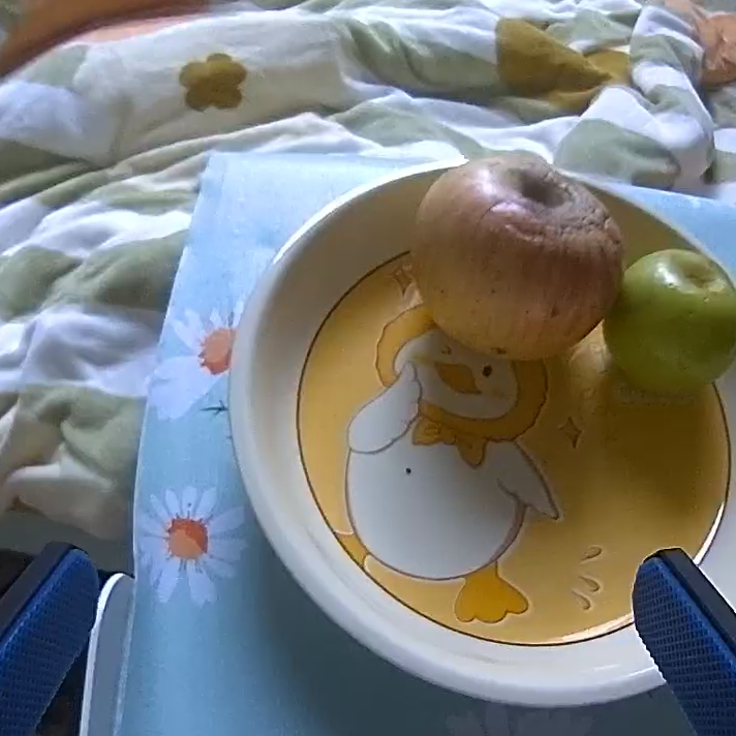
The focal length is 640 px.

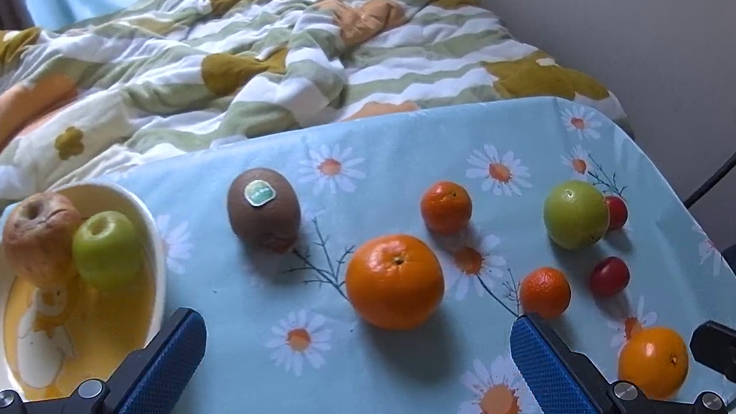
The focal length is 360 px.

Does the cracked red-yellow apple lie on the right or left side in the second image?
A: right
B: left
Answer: B
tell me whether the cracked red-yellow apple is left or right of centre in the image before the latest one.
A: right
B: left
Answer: A
